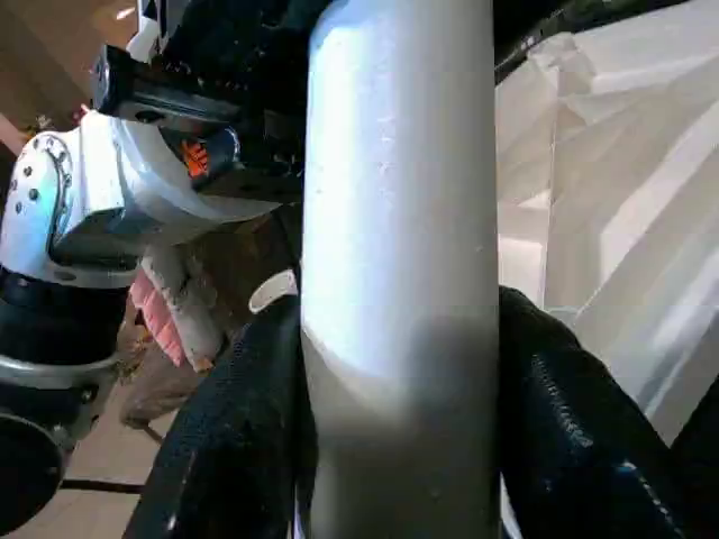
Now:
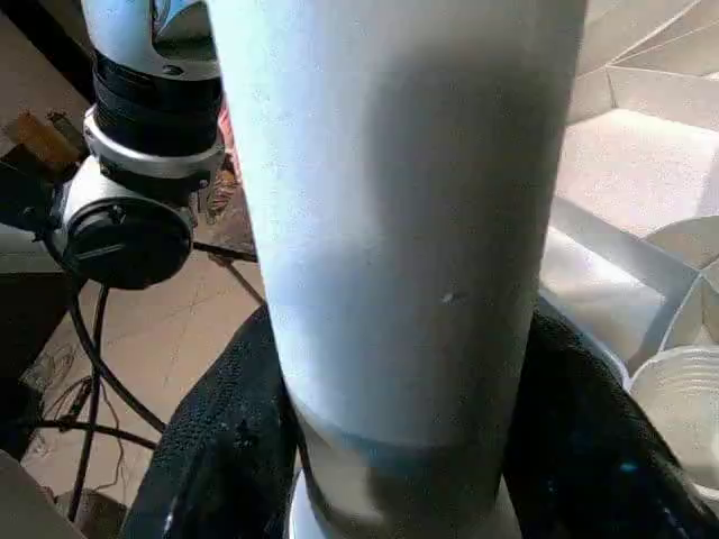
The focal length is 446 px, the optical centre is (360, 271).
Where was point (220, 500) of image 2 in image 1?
on the gripper
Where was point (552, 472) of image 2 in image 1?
on the gripper
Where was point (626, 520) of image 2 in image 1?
on the gripper
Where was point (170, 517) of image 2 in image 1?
on the gripper
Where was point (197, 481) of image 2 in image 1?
on the gripper
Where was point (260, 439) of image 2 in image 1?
on the gripper
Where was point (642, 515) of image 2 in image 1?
on the gripper
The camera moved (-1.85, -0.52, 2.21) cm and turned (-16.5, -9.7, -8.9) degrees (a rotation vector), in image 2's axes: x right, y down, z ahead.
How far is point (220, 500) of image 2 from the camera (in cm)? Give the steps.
Same point in image 1: it moves with the camera, so can't triangulate
Depth by eye ≈ 5.7 cm
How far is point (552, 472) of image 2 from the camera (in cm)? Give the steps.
Same point in image 1: it moves with the camera, so can't triangulate
Depth by eye ≈ 6.5 cm
